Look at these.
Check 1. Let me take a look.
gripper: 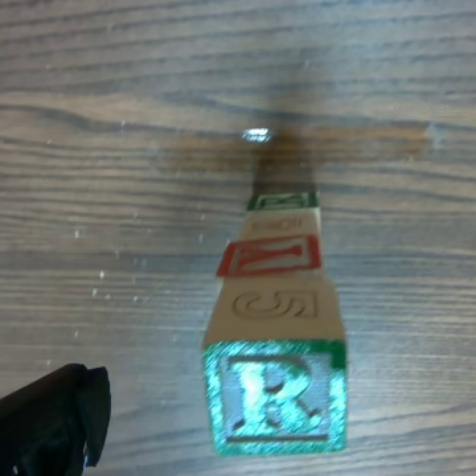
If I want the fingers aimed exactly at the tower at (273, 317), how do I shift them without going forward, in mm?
Left 6mm, up 15mm
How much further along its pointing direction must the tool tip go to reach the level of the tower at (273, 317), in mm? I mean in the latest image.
Approx. 7mm
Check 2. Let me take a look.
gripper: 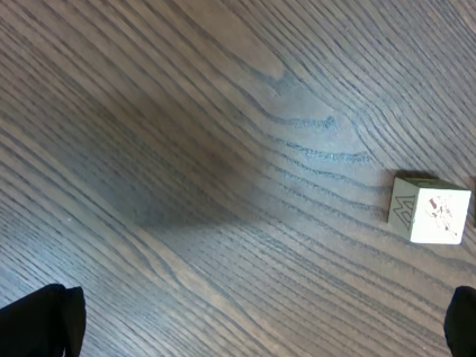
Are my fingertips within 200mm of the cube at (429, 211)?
Yes
